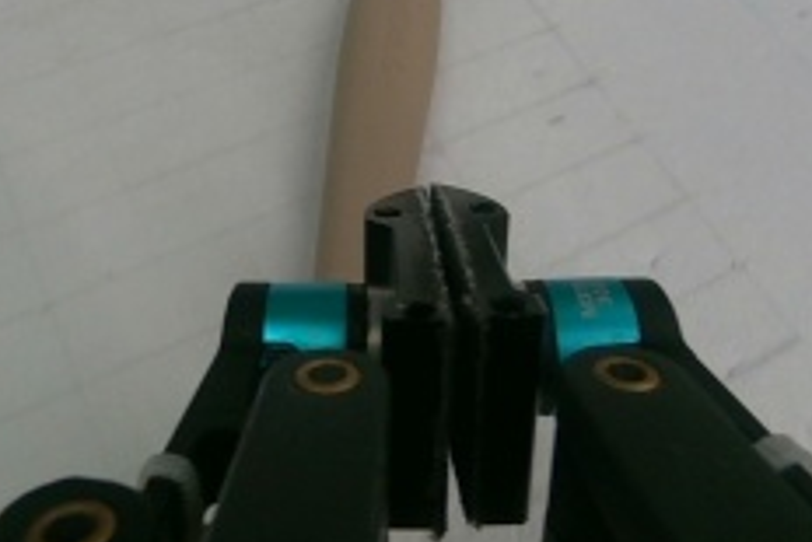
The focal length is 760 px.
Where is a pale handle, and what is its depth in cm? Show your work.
Location: (393, 22)
Edges: (338, 96), (428, 107)
Size in pixels = √((428 − 338)² + (107 − 96)²) = 91 px
True size ≈ 2.1 cm
Depth = focal length × true size / size in pixels = 760 × 2.1 / 91 = 17.5 cm
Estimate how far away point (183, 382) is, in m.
0.152
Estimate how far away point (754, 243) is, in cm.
17.7
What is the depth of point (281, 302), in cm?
8.7
